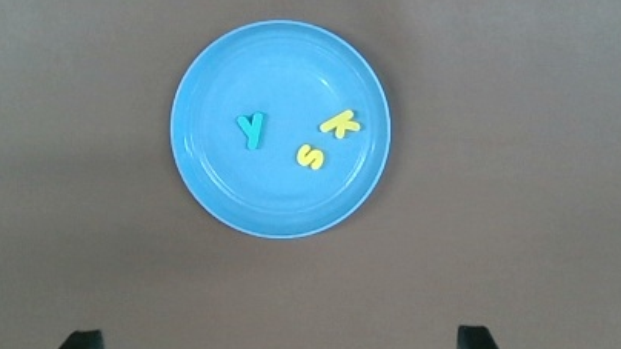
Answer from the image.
The blue plate at (280, 172) from the yellow letter at (338, 123), distance?
=> 0.071 meters
The blue plate at (280, 172): how wide?
=> 0.196 meters
Quick one: depth of the yellow letter at (338, 123)?
=> 0.547 meters
Report the depth value at the blue plate at (280, 172).
=> 0.555 meters
